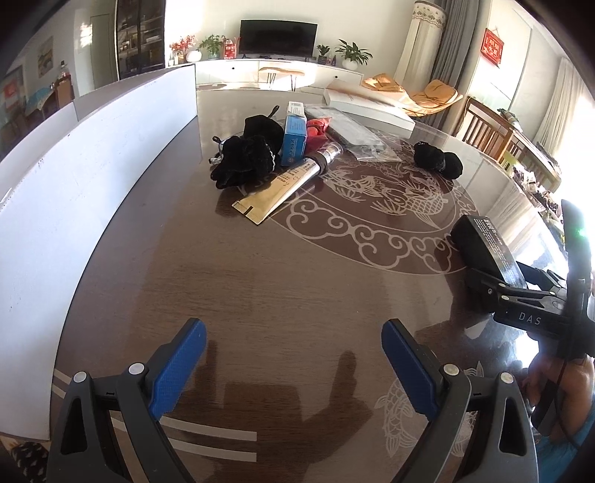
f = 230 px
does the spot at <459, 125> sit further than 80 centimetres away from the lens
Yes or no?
Yes.
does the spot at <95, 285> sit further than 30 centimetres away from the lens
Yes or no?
No.
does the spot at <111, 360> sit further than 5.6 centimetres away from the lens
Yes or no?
Yes.
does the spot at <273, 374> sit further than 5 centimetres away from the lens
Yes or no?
Yes.
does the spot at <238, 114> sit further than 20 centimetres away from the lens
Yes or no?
Yes.
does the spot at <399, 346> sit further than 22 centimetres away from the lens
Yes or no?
No.
